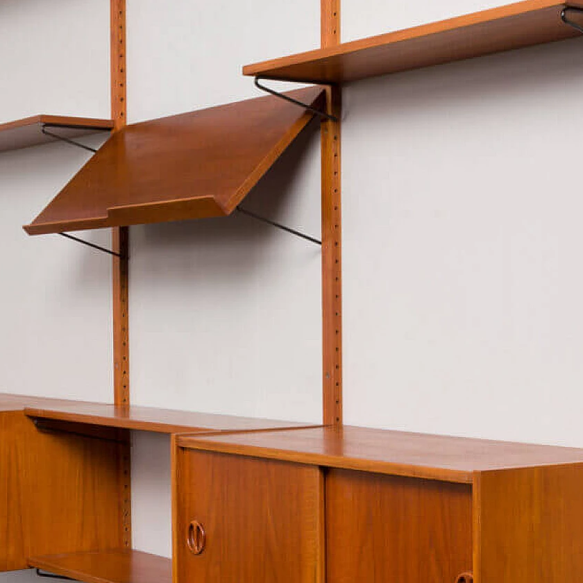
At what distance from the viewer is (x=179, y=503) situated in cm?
272

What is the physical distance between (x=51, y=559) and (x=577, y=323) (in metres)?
1.88

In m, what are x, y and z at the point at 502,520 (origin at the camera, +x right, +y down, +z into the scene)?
(0.34, 0.37, 2.03)

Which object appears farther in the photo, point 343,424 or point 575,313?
point 343,424

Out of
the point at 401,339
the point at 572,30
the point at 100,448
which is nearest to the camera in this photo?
the point at 572,30

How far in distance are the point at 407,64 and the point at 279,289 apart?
73 centimetres

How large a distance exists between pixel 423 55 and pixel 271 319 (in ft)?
2.91

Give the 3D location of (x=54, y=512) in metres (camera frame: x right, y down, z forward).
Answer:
(-0.71, 0.66, 3.68)

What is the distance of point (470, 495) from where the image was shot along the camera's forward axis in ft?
6.73

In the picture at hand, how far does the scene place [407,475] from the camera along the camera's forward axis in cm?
216

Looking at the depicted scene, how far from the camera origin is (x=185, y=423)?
3.12 m

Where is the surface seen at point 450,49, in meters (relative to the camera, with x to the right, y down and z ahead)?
(0.33, -0.50, 2.57)

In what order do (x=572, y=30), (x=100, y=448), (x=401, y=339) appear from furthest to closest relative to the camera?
(x=100, y=448) → (x=401, y=339) → (x=572, y=30)

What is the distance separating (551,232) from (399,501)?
65cm

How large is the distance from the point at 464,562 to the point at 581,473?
271 millimetres

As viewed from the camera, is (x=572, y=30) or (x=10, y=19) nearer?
(x=572, y=30)

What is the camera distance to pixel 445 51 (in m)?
2.58

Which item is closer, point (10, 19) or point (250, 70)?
point (250, 70)

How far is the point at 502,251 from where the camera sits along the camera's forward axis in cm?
259

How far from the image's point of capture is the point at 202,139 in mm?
3246

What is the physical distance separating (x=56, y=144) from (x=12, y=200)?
1.20 feet

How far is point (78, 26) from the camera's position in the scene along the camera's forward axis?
3.98 m

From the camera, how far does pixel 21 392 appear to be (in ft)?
14.1
